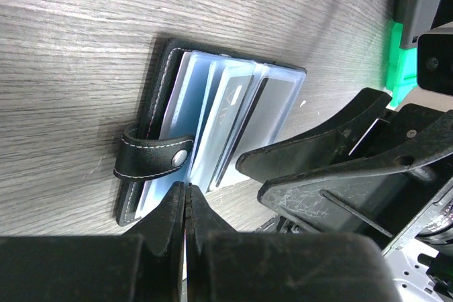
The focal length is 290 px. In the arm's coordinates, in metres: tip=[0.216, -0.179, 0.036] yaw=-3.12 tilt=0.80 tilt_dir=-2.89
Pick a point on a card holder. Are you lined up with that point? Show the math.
Card holder: pixel (152, 157)
Where the gripper would land, going straight down: (169, 176)
Offset right in the picture ≈ -0.011 m
Offset up in the picture ≈ 0.020 m
Picture right, in the arm's axes = (cos(yaw), sin(yaw)) = (cos(-3.12), sin(-3.12)) = (-1.000, -0.022)
Picture up, in the arm's axes = (-sin(yaw), cos(yaw)) = (0.022, -1.000)
Move = offset right × picture right + offset up × picture up = -0.011 × (-1.000, -0.022) + 0.020 × (0.022, -1.000) = (0.011, -0.020) m
New position = tip + move = (0.216, -0.179) + (0.011, -0.020) = (0.227, -0.199) m
Length of the move = √(0.011² + (-0.020)²) = 0.023 m
Lined up (within 0.02 m)? 0.023 ≥ 0.02, so no
